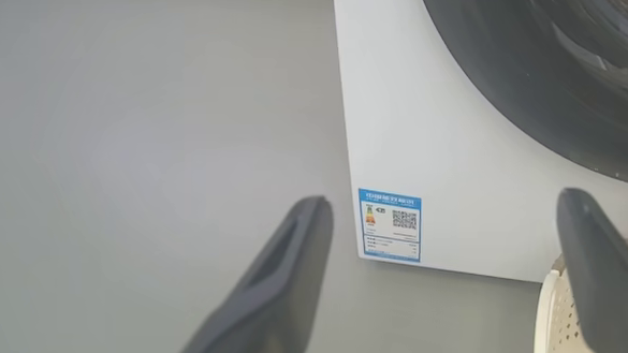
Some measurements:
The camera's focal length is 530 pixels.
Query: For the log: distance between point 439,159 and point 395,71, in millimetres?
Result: Approx. 98 mm.
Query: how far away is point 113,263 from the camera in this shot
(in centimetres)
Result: Approx. 68.4 cm.
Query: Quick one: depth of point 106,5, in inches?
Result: Approx. 44.2 in.
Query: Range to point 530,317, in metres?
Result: Approx. 0.533 m.
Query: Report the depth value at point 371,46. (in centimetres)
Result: Approx. 41.0 cm.
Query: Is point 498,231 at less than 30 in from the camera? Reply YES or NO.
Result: YES.
